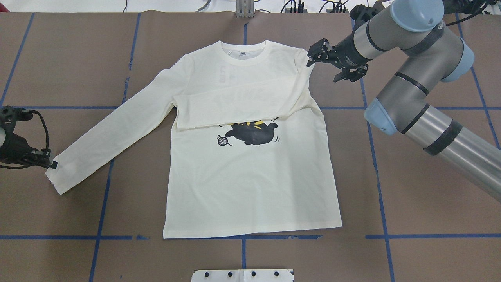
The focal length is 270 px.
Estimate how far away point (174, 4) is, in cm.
119.8
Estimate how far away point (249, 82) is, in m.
0.932
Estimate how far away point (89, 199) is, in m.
0.790
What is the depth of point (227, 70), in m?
0.944
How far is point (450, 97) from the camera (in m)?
0.927
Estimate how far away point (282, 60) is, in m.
0.967
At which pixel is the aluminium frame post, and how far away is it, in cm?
(244, 8), 99.2 cm
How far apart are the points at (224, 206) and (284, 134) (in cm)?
28.6
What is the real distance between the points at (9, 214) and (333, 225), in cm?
90.7
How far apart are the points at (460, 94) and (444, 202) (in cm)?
38.9
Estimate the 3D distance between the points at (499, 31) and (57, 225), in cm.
162.4
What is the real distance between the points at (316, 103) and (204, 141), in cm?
37.8
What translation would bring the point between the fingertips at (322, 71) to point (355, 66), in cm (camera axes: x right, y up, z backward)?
4.4, -2.2, 12.9
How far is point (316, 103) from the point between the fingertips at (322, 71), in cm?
14.4
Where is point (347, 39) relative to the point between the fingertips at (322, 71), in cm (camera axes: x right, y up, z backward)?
1.7, 3.1, 15.5
